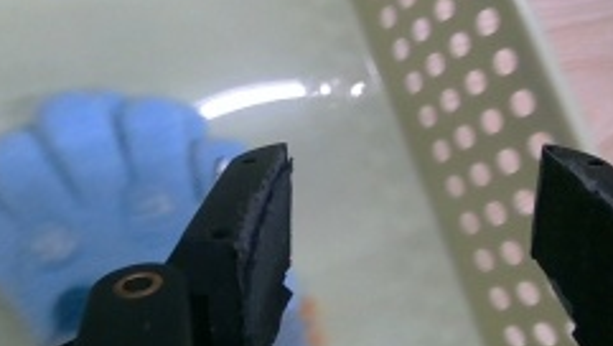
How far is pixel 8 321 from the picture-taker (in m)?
0.18

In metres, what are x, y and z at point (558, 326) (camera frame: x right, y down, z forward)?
(0.085, 0.052, 0.180)

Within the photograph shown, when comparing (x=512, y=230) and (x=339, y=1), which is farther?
(x=339, y=1)

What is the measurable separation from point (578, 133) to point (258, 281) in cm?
12.3

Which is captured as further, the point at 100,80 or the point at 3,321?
the point at 100,80

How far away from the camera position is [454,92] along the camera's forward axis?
0.20m

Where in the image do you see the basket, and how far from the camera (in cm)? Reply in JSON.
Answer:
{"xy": [464, 54], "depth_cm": 19.2}

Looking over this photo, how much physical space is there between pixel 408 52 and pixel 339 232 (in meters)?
0.08

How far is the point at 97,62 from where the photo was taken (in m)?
0.21

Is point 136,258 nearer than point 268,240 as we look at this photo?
No

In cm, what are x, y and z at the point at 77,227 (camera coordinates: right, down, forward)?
(-6.5, 1.5, 16.6)

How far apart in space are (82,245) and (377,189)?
0.11m

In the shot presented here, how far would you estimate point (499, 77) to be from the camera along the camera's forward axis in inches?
7.09

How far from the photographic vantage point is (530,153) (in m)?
0.17

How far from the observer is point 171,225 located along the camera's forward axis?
172mm

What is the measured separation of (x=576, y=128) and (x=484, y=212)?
0.05m

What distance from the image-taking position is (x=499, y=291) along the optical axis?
20.2 cm

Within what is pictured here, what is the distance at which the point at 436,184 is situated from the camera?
0.728 ft
